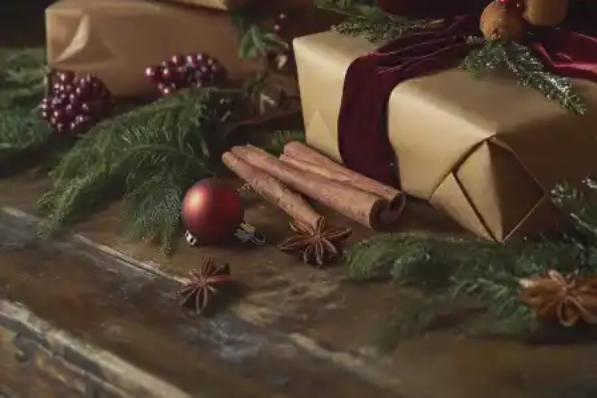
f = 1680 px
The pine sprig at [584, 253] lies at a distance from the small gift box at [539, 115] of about 0.064 m.
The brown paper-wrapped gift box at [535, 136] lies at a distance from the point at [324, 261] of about 0.113 m.
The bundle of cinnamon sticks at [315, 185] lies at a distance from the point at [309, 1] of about 0.186 m.
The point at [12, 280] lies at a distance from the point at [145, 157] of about 0.108 m.
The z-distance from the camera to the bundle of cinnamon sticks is 0.813 m.
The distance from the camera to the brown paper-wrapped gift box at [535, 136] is 0.733 m.
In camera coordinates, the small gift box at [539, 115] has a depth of 0.737 m.
